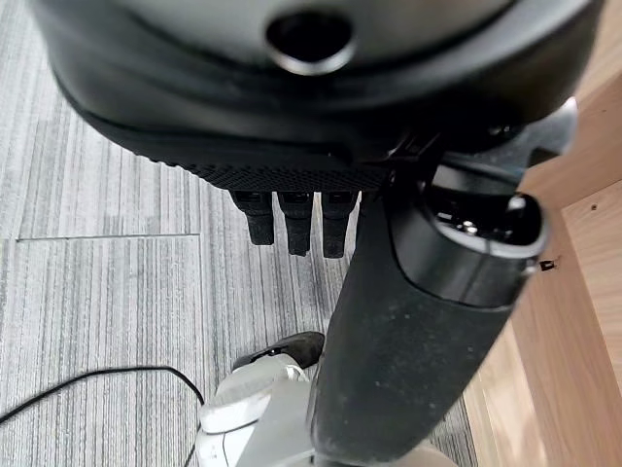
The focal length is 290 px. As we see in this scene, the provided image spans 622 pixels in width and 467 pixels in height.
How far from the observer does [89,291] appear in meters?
0.519

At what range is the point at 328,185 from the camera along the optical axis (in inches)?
3.16

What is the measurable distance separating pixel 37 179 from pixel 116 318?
31.1 cm

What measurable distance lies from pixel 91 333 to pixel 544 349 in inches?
32.57

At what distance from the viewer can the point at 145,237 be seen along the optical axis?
563 mm

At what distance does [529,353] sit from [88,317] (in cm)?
80.3

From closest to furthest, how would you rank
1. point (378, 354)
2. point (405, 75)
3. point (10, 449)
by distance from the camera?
point (405, 75) < point (378, 354) < point (10, 449)

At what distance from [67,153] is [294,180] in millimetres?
724

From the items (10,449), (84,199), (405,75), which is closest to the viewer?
(405,75)

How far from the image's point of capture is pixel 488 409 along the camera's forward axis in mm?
533

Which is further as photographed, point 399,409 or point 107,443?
point 107,443

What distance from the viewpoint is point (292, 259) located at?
1.992ft

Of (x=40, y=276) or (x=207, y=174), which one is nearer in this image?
(x=207, y=174)

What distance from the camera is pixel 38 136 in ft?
1.884

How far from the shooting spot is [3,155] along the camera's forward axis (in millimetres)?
550

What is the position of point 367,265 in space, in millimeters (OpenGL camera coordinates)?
(9, -4, -62)

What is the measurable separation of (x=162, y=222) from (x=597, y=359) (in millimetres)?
904

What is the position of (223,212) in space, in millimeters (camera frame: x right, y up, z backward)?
(-211, 68, -607)

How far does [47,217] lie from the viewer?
53.7 centimetres

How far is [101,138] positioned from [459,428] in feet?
3.009

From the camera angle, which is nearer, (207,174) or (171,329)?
(207,174)

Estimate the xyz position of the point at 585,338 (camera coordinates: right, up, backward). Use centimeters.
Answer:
(52.5, -18.6, -59.6)

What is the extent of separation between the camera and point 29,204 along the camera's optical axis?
0.537 meters
